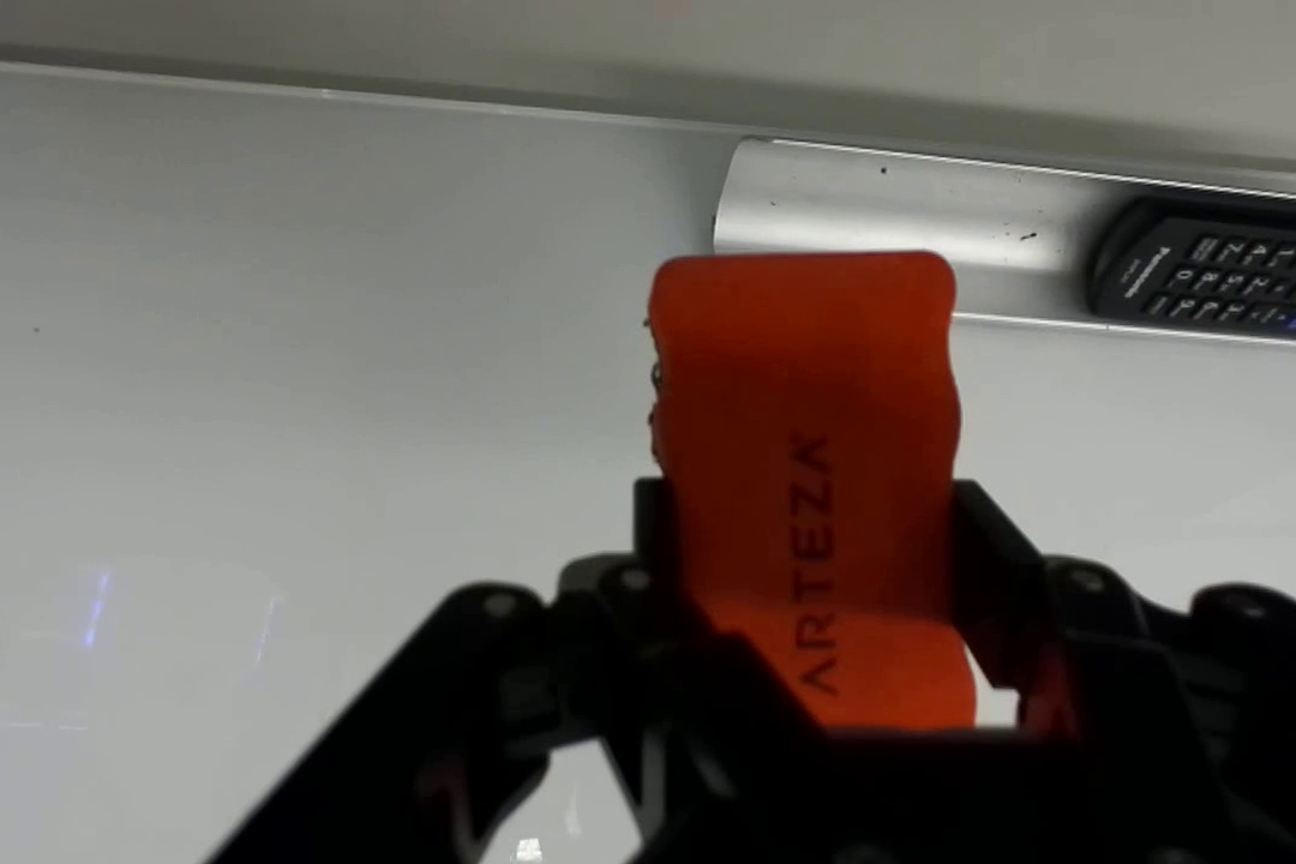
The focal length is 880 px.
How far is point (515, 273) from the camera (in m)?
0.351
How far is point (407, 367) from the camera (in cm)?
34.7
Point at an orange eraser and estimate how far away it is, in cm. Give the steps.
Location: (802, 360)
Edges: (673, 500), (949, 486)
Apparent span = √((949 − 673)² + (500 − 486)²) = 276 px
Actual span ≈ 4.8 cm
Depth = focal length × actual span / apparent span = 880 × 4.8 / 276 = 15.3 cm
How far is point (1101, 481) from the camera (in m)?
0.369
